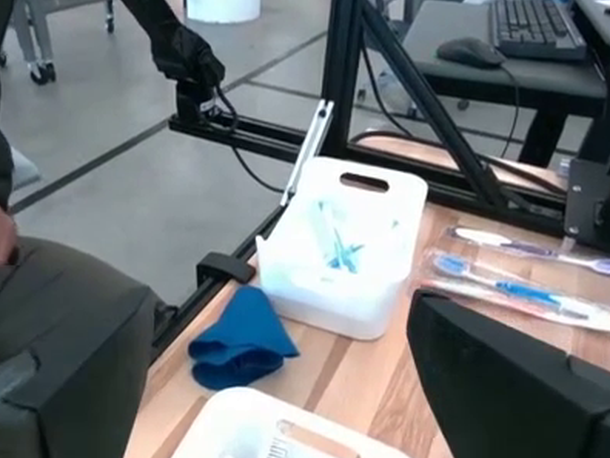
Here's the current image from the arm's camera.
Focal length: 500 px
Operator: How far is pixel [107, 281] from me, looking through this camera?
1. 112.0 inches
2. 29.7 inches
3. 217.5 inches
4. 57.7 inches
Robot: 2
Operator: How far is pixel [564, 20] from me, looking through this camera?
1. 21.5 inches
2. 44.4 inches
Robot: 2
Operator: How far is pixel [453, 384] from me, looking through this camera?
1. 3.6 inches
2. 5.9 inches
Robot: 1
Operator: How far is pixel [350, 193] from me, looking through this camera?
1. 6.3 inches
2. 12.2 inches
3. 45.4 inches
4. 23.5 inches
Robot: 4
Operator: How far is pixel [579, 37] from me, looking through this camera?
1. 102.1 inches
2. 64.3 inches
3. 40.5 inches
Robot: 3
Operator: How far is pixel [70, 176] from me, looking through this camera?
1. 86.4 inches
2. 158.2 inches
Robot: 1
